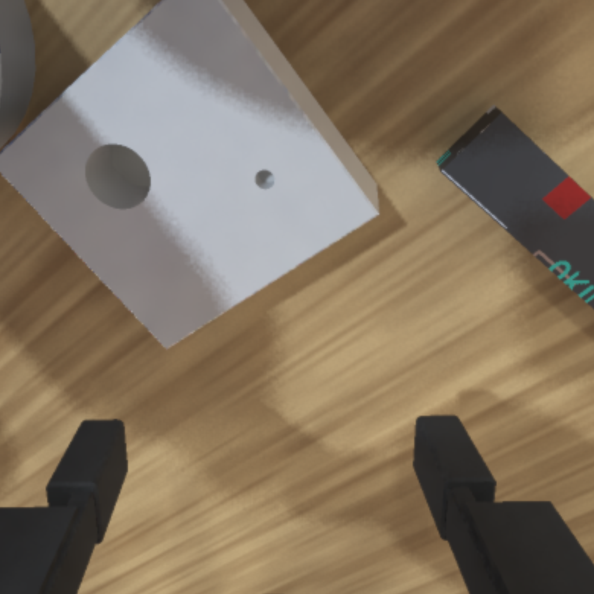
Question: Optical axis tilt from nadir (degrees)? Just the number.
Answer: 30

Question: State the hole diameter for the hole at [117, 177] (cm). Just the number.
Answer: 1.4

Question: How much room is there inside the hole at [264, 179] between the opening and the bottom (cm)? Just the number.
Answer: 0.4

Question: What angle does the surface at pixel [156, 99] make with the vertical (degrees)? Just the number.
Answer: 90

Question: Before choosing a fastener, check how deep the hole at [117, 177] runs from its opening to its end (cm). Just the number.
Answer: 1.5

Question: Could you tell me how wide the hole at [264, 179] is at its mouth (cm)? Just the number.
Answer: 0.4

